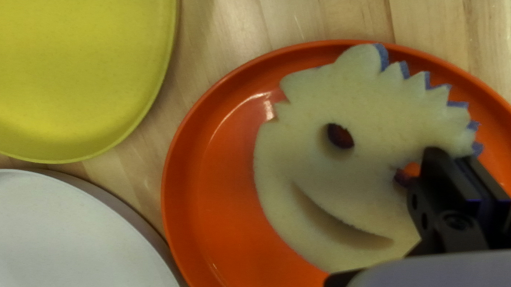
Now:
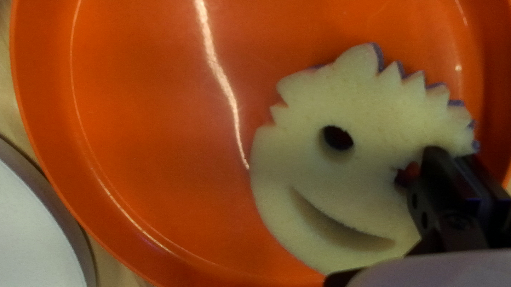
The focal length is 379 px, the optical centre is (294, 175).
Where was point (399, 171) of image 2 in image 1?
moved
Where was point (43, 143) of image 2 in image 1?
[172, 220]
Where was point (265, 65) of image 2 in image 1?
hidden
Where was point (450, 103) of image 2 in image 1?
moved
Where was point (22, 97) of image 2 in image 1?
[162, 187]
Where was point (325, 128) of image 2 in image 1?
moved
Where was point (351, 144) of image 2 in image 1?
moved
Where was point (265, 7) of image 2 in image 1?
hidden
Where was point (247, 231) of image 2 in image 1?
out of view
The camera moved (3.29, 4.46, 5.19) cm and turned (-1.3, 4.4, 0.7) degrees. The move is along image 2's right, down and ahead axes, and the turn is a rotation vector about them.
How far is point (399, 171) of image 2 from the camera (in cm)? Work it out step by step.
In image 1: it moved, so can't triangulate
Depth by eye ~ 16.0 cm
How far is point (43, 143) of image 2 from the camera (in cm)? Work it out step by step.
In image 1: (172, 220)
Lens distortion: small
With the camera's turn undone = (172, 220) rotated by (1.3, -4.4, -0.7) degrees = (140, 214)
Disparity in x = 140 - 43 = 97 px
Pixels from centre = 140 - 294 = -154 px
Depth = (focal length * move right - pixels from centre * move ahead) / disparity = (379 * 3.29 - (-154) * 5.19) / 97 = (1246.91 - (-799.26)) / 97 = 2046.17 / 97 = 21.1 cm
